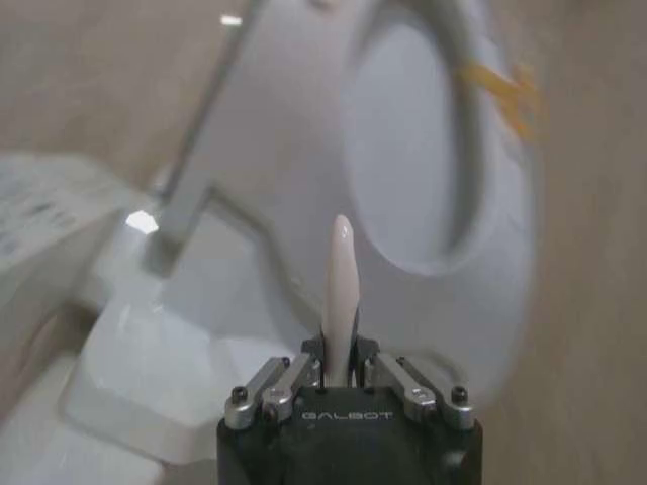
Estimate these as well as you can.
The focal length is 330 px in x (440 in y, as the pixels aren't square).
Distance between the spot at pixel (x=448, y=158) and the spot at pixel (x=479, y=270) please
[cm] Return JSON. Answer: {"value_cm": 12.3}
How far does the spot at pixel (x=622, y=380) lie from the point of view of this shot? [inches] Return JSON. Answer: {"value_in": 19.9}
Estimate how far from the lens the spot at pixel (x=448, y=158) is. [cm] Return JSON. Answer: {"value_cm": 42.4}
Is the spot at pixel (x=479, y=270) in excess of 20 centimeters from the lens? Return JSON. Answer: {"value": true}
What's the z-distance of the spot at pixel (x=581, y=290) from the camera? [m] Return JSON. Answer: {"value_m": 0.599}
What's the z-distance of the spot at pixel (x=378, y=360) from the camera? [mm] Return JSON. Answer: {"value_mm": 158}
